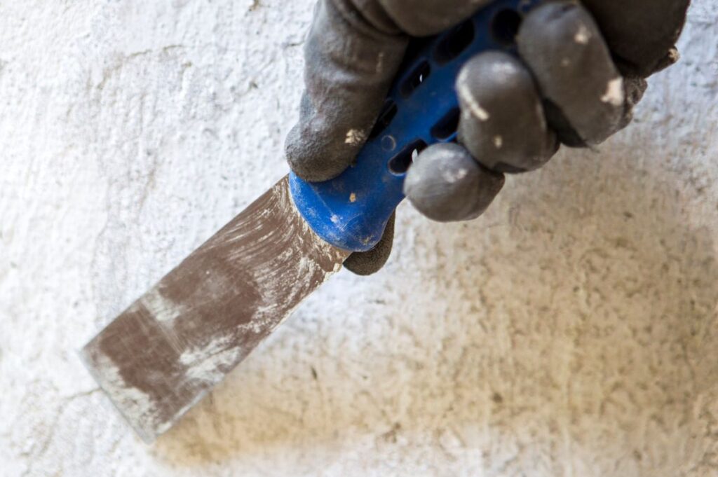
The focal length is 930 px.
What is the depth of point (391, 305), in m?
0.506
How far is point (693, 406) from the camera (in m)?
0.472
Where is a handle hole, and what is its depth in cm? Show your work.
Position in the image: (454, 42)
Opposite edges: (437, 61), (473, 22)
Apparent size = sqrt((473 - 437)^2 + (61 - 22)^2) = 53 px
Actual size ≈ 2.0 cm
Distance from the camera = focal length * actual size / apparent size = 930 * 2.0 / 53 = 35.1 cm
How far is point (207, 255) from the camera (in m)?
0.468
